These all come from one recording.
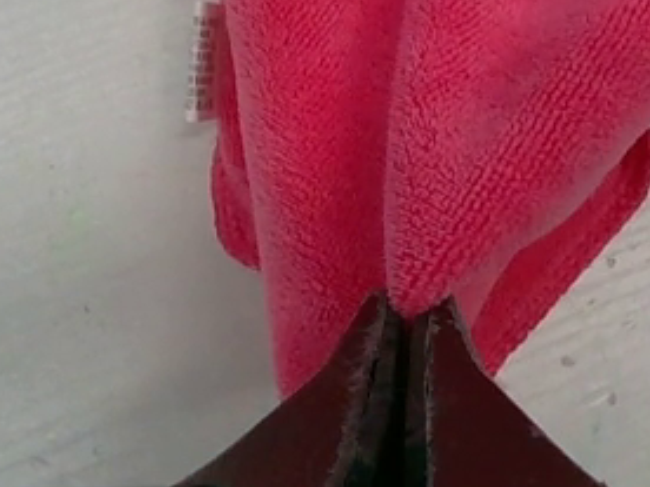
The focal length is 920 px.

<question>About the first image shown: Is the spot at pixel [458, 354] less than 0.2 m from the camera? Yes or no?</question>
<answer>Yes.</answer>
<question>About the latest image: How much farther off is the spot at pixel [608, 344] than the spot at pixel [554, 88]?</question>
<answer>0.065 m.</answer>
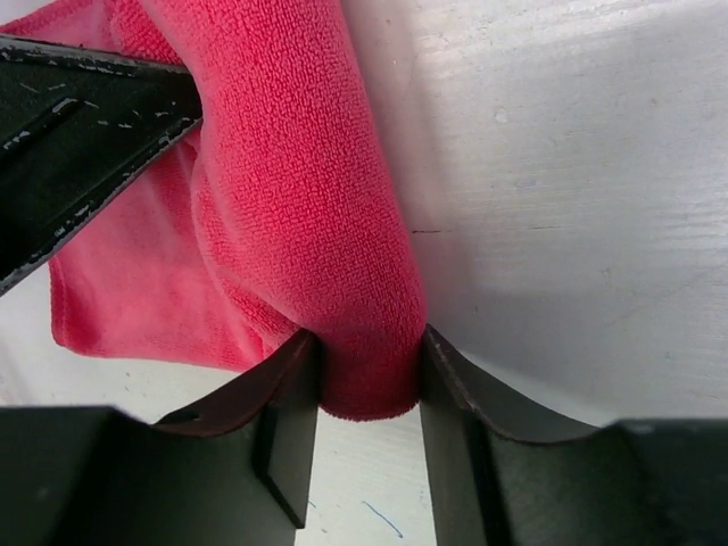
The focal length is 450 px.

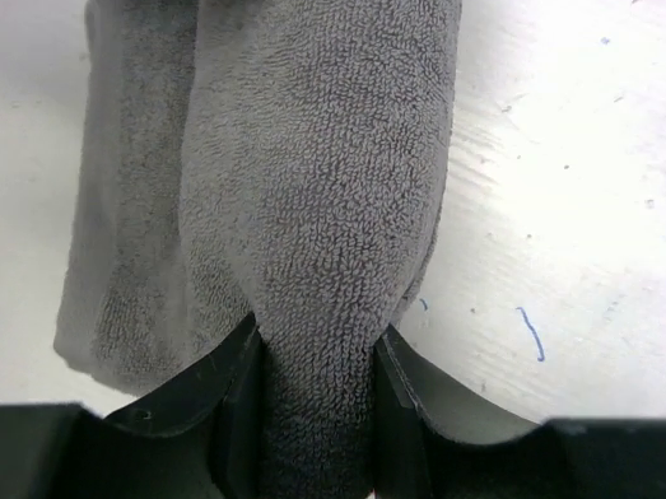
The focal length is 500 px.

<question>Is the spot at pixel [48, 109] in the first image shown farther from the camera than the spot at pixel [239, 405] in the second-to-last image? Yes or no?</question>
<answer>Yes.</answer>
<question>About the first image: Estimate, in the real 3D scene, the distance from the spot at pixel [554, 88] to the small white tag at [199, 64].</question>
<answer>0.083 m.</answer>
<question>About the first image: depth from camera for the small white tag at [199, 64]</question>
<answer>0.204 m.</answer>
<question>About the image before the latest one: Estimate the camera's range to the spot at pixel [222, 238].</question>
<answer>0.142 m.</answer>
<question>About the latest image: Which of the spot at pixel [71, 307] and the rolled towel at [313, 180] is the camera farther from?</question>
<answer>The spot at pixel [71, 307].</answer>
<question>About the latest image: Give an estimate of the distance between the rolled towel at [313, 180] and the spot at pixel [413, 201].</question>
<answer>0.025 m.</answer>
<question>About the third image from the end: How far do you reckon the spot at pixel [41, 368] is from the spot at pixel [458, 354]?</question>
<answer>0.122 m.</answer>
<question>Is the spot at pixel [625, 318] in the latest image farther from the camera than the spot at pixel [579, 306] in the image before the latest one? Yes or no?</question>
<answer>Yes.</answer>
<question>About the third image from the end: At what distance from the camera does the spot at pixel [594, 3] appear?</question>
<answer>0.163 m.</answer>
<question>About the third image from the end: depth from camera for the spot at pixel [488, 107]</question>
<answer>0.157 m.</answer>
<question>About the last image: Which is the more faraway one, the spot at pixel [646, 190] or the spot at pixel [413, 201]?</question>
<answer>The spot at pixel [646, 190].</answer>
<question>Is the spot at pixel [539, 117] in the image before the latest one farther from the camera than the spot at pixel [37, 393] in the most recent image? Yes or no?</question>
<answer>No.</answer>
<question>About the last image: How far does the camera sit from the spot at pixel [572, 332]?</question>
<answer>0.199 m.</answer>
